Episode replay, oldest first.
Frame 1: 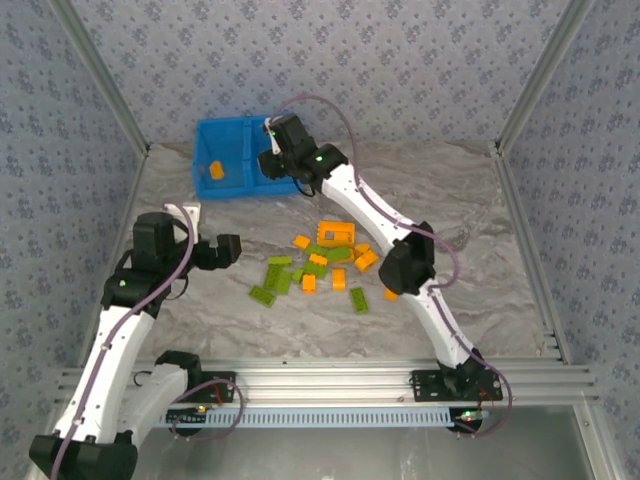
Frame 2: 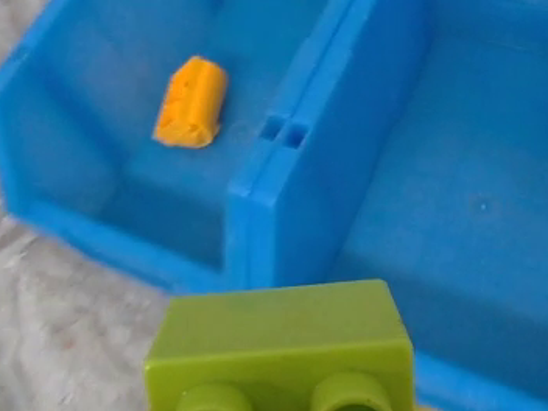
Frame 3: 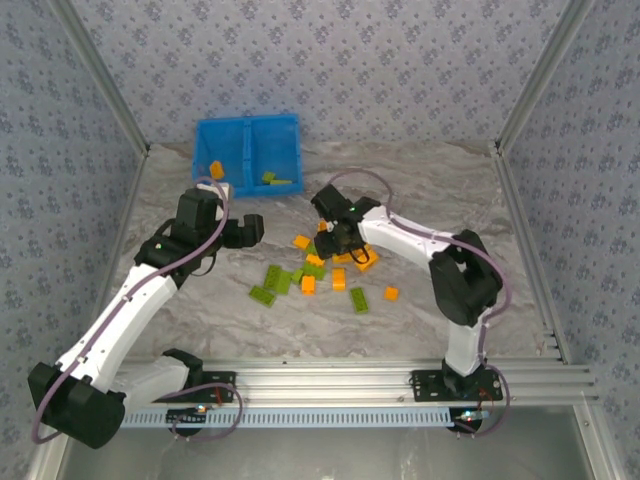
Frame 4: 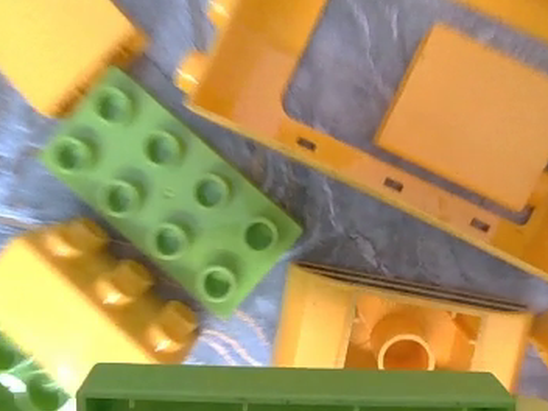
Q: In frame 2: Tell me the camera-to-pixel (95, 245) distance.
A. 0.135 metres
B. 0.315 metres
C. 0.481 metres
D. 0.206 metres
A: B
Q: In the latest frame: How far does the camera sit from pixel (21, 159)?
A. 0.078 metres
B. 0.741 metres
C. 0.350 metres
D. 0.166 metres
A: D
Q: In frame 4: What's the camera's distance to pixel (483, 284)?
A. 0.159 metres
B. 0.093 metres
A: A
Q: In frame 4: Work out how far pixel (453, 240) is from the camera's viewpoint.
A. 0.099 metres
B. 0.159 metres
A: B
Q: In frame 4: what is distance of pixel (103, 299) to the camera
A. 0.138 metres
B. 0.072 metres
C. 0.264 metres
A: A
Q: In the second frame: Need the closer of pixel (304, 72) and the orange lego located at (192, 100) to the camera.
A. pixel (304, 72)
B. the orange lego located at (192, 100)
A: A
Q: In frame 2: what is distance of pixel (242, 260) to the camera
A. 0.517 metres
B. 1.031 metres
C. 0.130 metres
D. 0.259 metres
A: D
